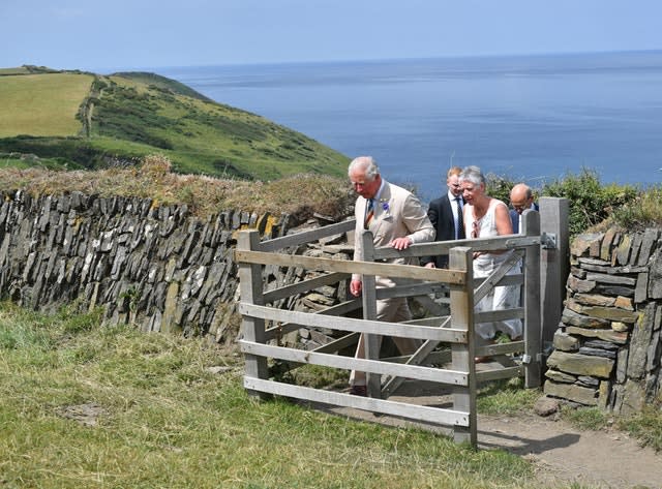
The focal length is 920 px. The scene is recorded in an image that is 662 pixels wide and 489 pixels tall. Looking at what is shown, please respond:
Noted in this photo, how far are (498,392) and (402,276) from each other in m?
2.20

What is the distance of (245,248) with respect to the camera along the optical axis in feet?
28.7

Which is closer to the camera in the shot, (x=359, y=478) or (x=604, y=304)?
(x=359, y=478)

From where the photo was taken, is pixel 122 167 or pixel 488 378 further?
pixel 122 167

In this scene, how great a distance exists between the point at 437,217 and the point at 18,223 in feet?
25.1

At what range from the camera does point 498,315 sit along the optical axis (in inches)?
352

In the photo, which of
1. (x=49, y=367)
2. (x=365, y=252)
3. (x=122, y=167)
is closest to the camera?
(x=365, y=252)

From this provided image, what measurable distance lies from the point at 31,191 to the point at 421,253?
27.3ft

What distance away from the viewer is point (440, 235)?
9.84 meters

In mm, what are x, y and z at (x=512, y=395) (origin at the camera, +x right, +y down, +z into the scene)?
(1763, 1467, 8922)

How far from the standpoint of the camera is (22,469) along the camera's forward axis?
6.93 m

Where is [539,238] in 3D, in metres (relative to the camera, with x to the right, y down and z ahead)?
(2.01, -0.06, 8.87)

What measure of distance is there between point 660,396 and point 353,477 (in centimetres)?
293

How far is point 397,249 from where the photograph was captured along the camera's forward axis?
8.32m

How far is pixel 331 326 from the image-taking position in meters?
7.99

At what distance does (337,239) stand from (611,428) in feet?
12.3

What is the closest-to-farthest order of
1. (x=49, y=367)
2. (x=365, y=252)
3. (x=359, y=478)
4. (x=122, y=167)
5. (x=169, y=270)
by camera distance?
1. (x=359, y=478)
2. (x=365, y=252)
3. (x=49, y=367)
4. (x=169, y=270)
5. (x=122, y=167)

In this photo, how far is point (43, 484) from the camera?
6715 millimetres

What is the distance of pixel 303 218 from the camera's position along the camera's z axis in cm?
1144

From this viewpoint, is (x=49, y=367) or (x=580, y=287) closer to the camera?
(x=580, y=287)

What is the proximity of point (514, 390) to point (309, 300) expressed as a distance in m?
2.36

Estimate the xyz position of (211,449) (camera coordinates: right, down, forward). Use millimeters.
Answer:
(-963, 1651, 7406)

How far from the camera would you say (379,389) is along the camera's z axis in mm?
8438
